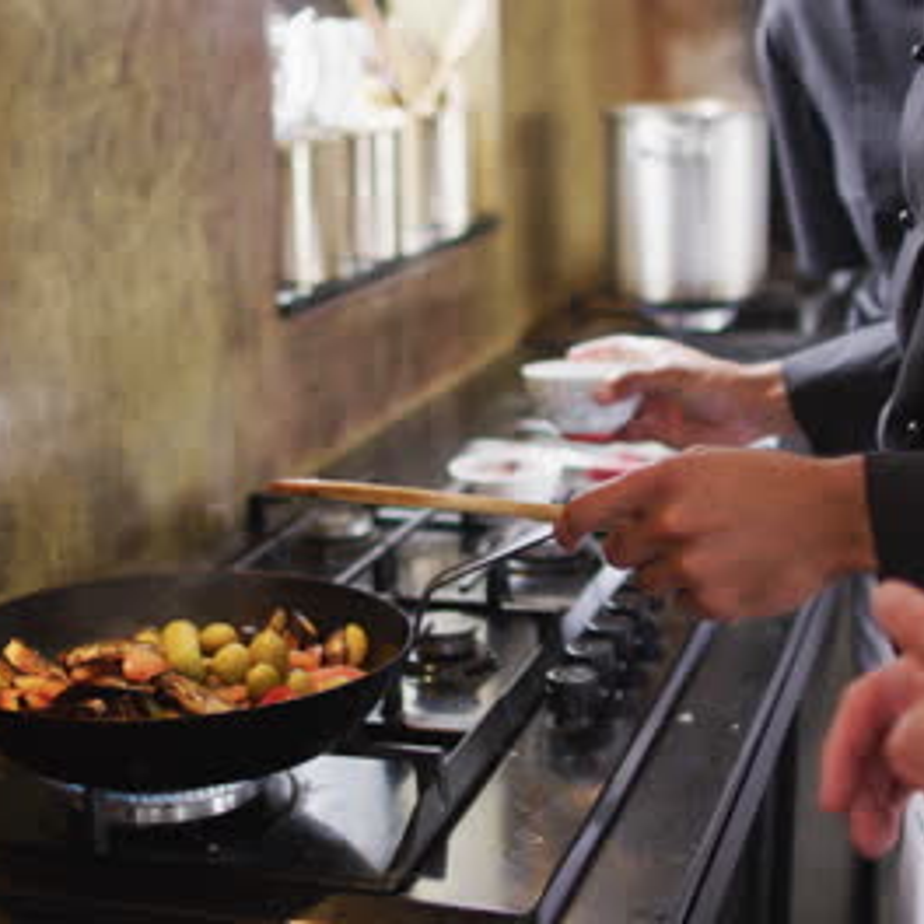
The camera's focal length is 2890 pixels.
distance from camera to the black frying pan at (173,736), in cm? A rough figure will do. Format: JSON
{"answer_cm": 162}
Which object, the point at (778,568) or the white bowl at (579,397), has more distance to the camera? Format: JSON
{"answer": "white bowl at (579,397)"}
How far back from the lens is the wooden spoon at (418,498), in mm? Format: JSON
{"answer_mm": 1998}
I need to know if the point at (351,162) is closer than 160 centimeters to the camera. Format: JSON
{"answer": false}
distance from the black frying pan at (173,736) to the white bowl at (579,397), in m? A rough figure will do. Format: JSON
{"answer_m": 0.66}
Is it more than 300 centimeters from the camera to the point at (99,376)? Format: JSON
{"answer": false}
